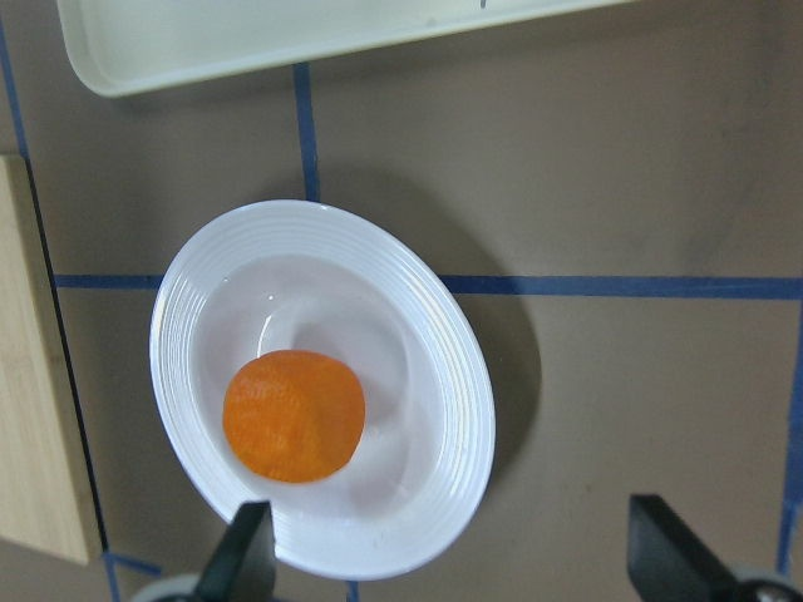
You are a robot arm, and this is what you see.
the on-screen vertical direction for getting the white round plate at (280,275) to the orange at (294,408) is down
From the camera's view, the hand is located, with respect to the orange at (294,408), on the right.
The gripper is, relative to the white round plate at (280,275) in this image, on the right.
